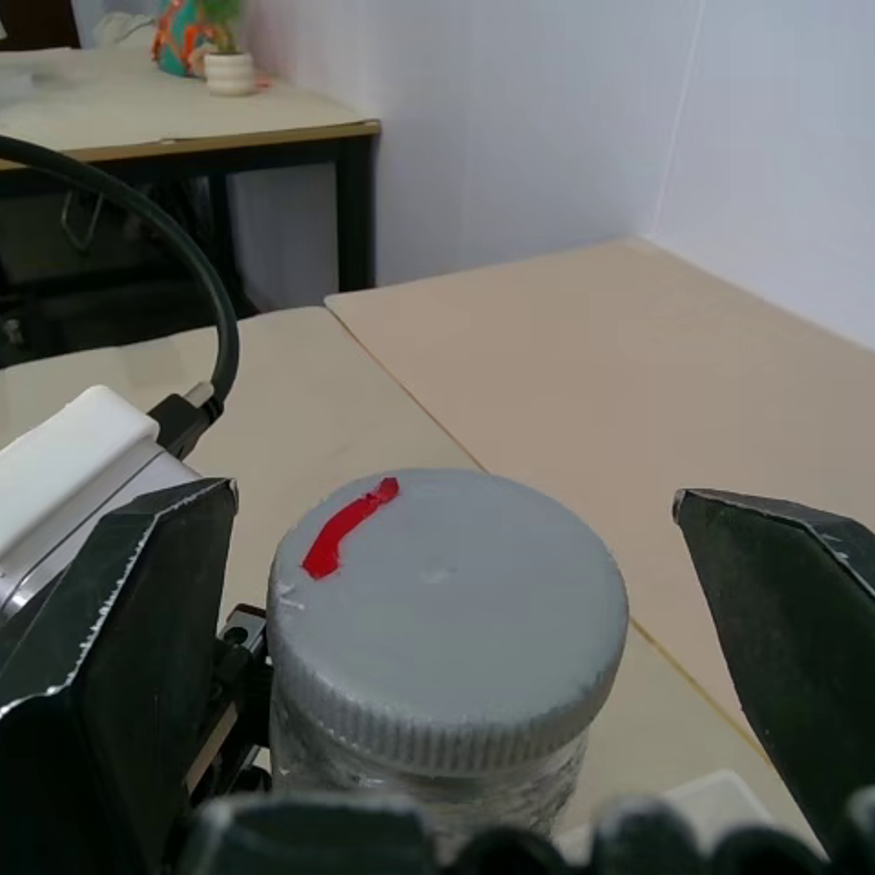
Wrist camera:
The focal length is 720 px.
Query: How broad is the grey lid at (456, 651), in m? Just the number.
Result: 0.041
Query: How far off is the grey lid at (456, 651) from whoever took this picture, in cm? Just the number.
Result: 7.4
